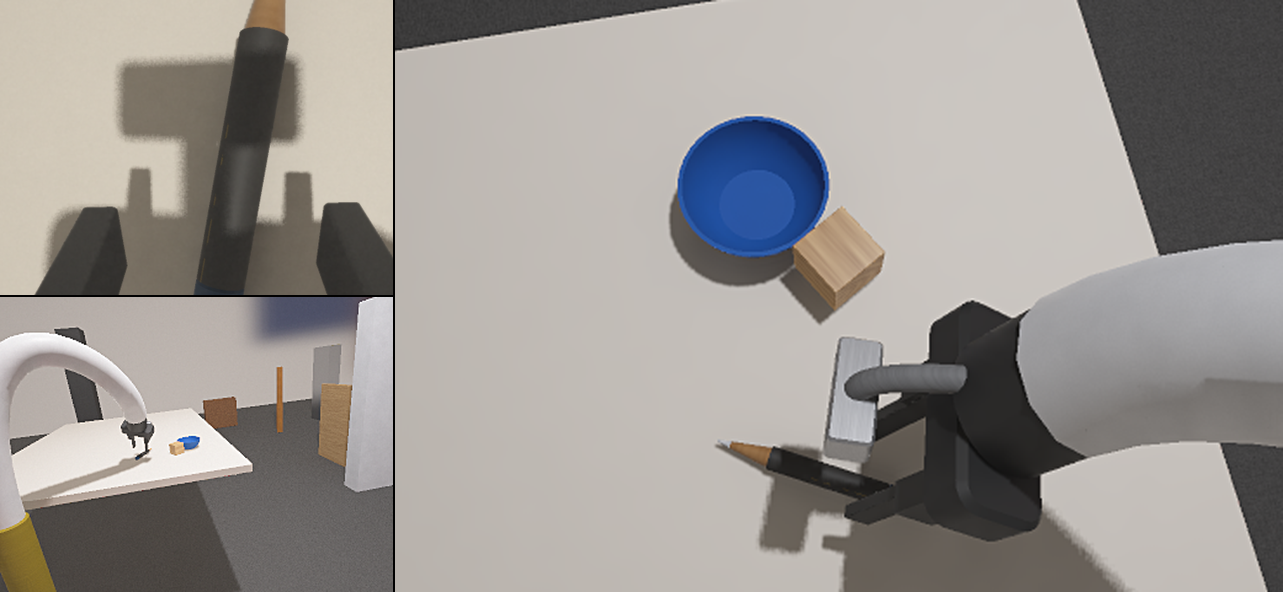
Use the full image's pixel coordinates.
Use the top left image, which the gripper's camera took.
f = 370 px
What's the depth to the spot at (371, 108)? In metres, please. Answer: about 0.113 m
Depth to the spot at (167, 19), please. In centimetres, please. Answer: about 14.0 cm
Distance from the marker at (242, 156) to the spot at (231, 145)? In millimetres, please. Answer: about 5 mm
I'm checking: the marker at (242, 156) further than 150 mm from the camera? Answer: nope
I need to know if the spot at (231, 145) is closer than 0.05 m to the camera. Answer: nope
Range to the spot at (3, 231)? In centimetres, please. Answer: about 15.7 cm
